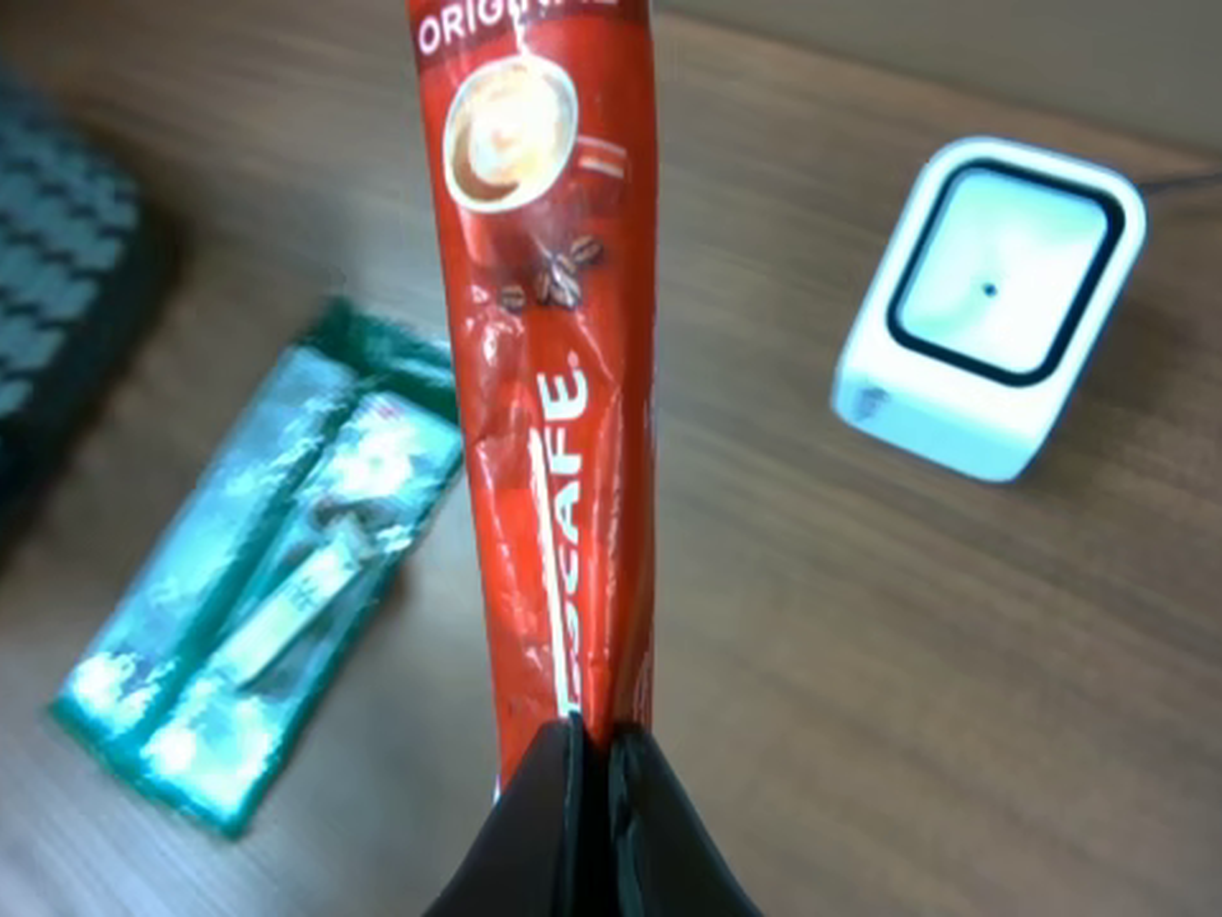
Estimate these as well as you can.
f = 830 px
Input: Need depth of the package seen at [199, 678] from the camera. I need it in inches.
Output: 17.6 in
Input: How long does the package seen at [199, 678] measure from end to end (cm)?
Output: 29.1 cm
